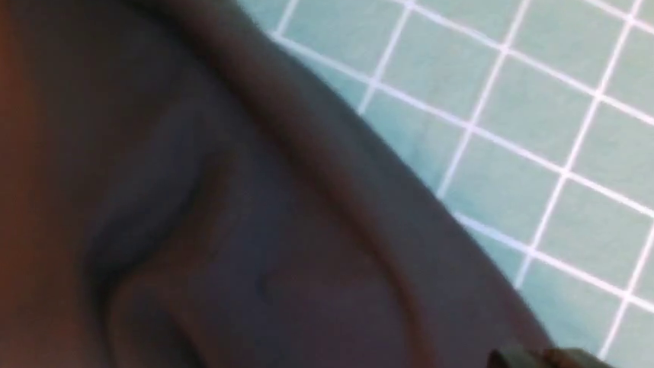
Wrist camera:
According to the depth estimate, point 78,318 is 287 mm from the camera.
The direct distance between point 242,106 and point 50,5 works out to 92 mm.
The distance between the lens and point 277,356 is 295 mm.
